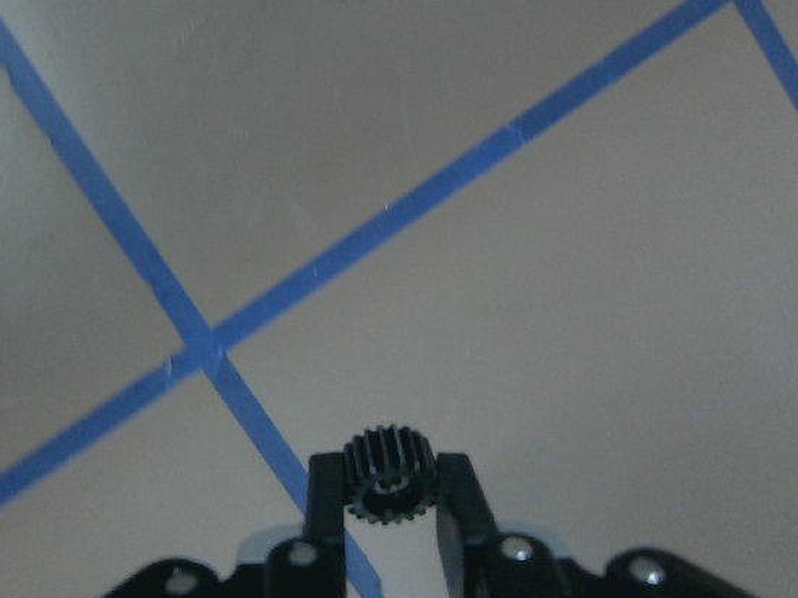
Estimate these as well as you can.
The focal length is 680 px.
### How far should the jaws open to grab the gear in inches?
Just about 0.8 inches.

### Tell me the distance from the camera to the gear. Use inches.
Maybe 5.8 inches.

